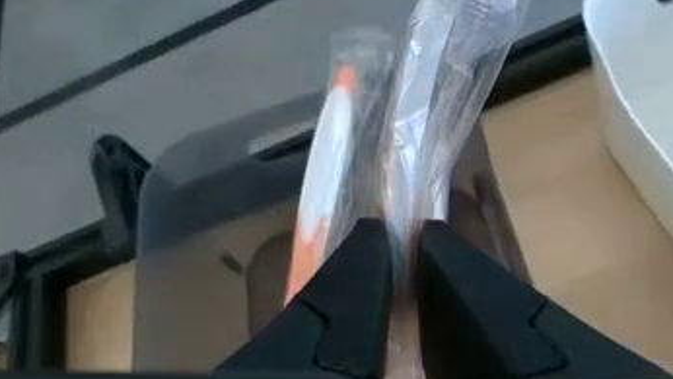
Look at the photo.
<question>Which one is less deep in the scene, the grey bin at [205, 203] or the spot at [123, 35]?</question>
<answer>The grey bin at [205, 203]</answer>
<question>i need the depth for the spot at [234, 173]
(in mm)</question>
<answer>About 313 mm</answer>
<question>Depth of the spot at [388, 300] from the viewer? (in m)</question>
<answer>About 0.084 m</answer>
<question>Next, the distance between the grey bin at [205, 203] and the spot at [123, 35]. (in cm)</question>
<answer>About 169.0 cm</answer>
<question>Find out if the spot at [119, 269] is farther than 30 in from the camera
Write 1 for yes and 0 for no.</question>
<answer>0</answer>
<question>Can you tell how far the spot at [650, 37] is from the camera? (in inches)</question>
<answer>About 10.6 in</answer>
